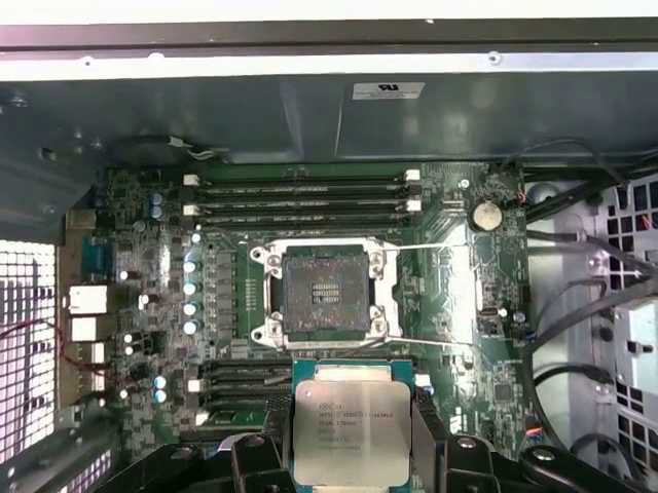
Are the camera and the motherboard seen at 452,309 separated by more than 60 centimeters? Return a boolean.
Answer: False
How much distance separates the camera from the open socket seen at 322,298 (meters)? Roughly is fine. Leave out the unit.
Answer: 0.28
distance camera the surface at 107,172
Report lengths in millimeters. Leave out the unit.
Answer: 285
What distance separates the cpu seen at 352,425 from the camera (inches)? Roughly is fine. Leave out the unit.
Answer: 6
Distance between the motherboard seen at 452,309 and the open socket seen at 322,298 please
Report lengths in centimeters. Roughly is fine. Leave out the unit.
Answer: 9
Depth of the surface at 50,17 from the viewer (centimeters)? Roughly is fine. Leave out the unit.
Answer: 14
